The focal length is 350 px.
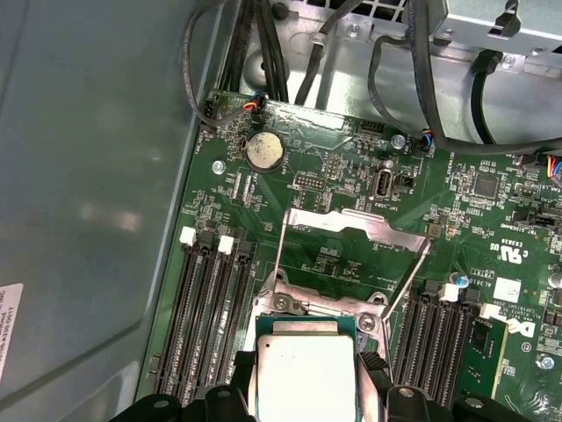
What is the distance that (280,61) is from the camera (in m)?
0.207

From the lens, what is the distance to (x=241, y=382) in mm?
115

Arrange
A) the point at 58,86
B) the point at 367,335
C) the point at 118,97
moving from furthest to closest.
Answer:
the point at 367,335 → the point at 118,97 → the point at 58,86

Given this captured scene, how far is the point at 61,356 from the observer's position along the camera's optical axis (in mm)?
119

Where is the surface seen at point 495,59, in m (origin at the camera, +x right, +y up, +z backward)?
(0.122, 0.088, -0.194)

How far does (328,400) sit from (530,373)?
0.127 metres

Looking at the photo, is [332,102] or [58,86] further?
[332,102]

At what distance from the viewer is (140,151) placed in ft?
0.471

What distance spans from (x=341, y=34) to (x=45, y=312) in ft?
0.678

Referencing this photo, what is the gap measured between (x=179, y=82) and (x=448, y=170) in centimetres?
14.8

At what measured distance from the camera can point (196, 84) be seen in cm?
18.5

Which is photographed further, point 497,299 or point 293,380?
point 497,299

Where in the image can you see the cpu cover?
(358,221)

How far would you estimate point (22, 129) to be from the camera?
83 millimetres

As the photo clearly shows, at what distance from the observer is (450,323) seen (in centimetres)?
18.1

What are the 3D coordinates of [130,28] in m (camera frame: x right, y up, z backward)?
(-0.050, 0.063, -0.116)

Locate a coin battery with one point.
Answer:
[263,151]

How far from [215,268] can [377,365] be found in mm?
97

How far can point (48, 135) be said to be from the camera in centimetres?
9.1
